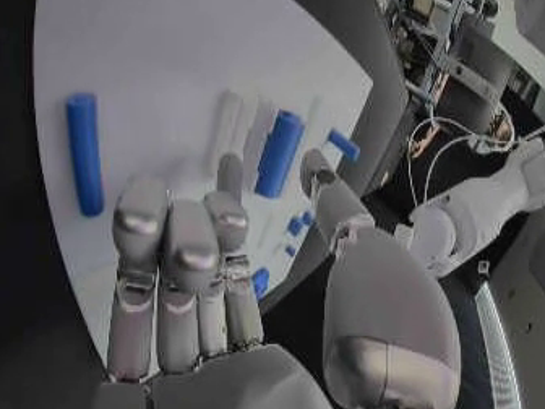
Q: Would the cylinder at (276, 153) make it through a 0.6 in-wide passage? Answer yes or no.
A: no
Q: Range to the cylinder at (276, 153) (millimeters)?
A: 176 mm
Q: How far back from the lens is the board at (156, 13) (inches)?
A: 3.2 in
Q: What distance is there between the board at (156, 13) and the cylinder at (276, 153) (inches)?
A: 4.7 in
